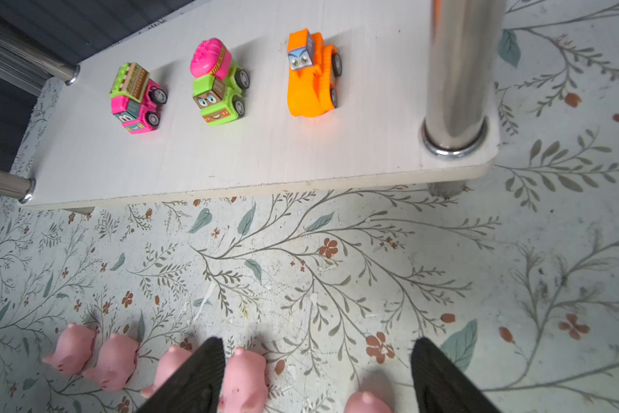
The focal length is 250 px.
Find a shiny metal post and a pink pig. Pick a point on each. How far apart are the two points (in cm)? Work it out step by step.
Shiny metal post: pixel (21, 42), depth ≈ 30.0 cm
Pink pig: pixel (73, 350), depth ≈ 26.5 cm
Offset across the image ≈ 34.2 cm
Depth offset = 30.0 - 26.5 = 3.5 cm
Distance = √(offset across the image² + depth offset²) = √(34.2² + 3.5²) = 34.4 cm
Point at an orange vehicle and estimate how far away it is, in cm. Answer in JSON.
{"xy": [314, 59], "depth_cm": 14.6}
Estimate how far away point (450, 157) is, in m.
0.13
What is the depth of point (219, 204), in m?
0.27
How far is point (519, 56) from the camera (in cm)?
18.9
